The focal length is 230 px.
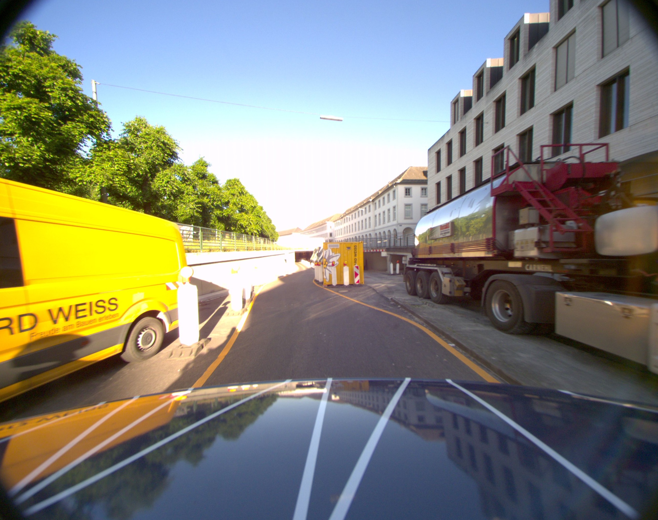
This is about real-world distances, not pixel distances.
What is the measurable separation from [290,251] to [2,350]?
38.1 meters

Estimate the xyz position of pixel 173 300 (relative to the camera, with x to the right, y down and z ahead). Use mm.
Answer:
(-2760, 668, 4064)

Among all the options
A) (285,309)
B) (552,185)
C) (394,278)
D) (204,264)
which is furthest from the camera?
(394,278)

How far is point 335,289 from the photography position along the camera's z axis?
12.8m

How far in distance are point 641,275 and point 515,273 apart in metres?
1.85

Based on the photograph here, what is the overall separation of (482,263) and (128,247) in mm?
6939

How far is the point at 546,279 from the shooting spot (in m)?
4.06

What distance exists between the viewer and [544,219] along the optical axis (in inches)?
147

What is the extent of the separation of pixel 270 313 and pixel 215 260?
6.12m

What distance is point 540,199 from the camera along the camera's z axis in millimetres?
4024

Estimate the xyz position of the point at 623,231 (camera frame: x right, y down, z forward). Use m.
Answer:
(3.79, -0.40, 2.99)

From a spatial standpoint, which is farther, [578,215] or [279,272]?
[279,272]

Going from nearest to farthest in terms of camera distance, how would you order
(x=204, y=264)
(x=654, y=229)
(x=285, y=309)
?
(x=654, y=229) < (x=285, y=309) < (x=204, y=264)

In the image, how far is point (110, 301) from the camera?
3.28 metres

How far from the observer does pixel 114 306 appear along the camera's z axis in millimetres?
3341

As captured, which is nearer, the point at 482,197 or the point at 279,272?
the point at 482,197

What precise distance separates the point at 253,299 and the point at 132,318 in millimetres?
7245

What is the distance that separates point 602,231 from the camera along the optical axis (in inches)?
129

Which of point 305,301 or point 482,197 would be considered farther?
point 305,301

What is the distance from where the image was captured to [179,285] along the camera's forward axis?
4065mm

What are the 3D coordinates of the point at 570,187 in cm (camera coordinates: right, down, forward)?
(410, -128, 394)

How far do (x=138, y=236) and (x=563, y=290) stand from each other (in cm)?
682

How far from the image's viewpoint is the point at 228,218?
102 ft
